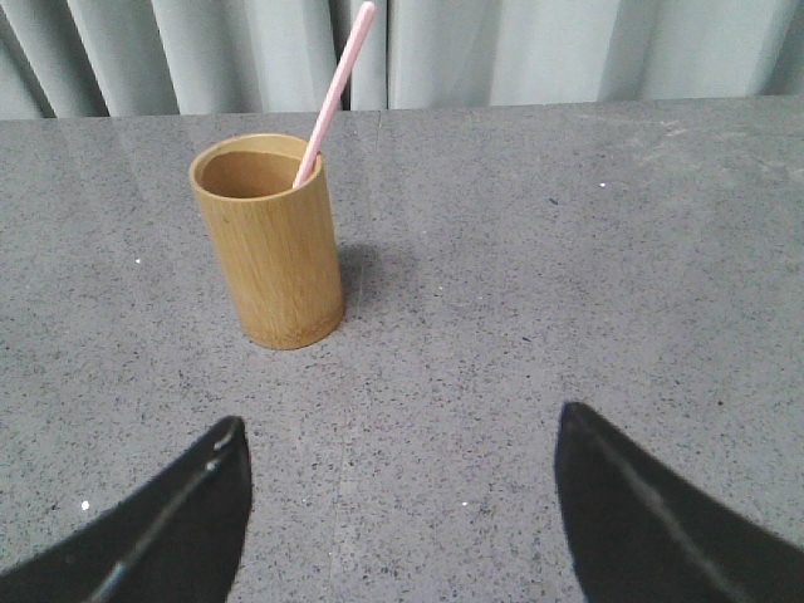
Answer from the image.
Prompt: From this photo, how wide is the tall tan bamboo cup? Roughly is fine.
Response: 7 cm.

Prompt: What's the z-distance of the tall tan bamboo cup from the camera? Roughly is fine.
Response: 37 cm.

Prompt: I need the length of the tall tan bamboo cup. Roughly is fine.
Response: 15 cm.

